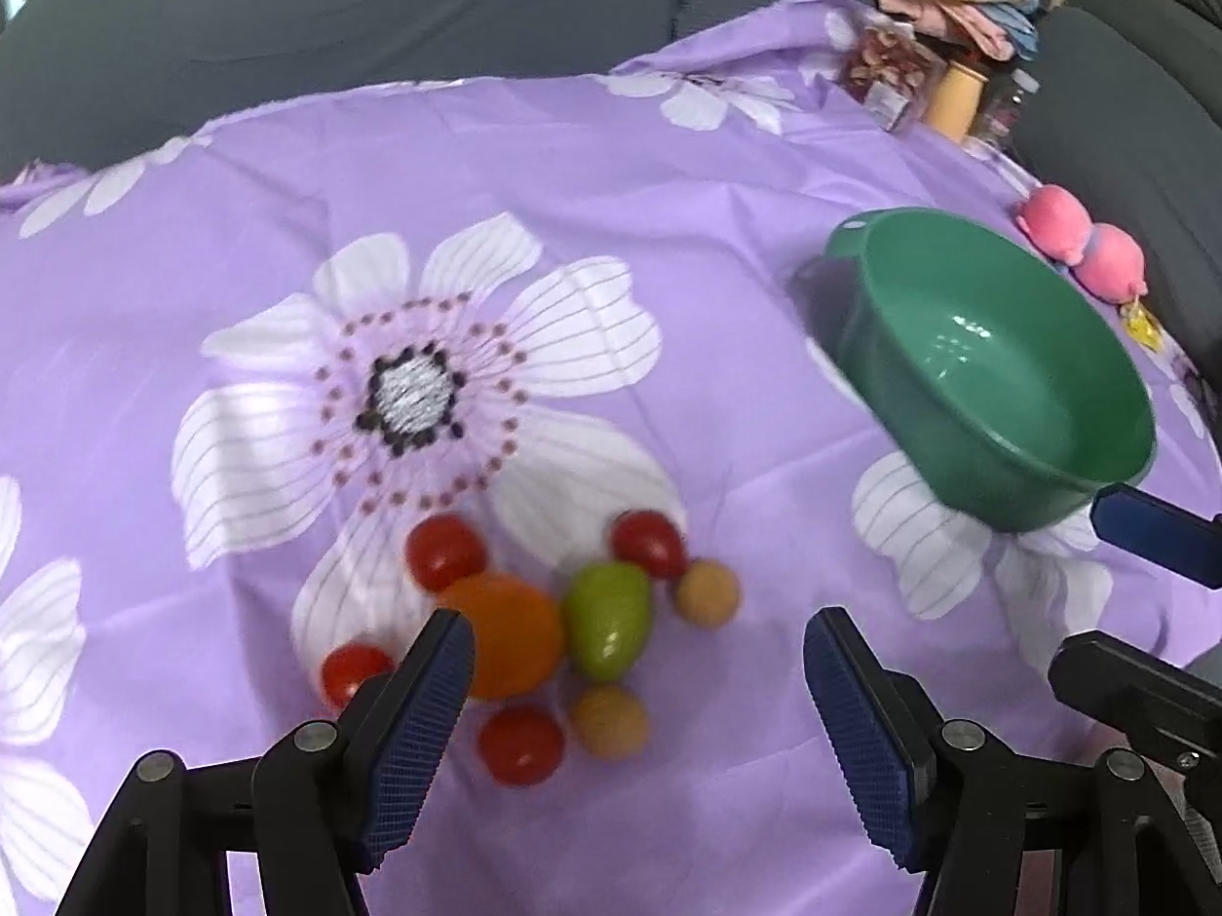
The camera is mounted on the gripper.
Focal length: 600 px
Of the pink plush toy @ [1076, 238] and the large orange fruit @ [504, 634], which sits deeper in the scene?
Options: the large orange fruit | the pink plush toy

the pink plush toy

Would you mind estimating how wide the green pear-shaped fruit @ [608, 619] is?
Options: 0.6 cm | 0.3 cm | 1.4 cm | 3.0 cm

3.0 cm

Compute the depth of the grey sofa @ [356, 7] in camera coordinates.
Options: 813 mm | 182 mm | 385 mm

385 mm

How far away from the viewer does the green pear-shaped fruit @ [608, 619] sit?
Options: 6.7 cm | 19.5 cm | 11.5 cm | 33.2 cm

19.5 cm

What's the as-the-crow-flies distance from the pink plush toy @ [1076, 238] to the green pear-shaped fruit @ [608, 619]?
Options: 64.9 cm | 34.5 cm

64.9 cm

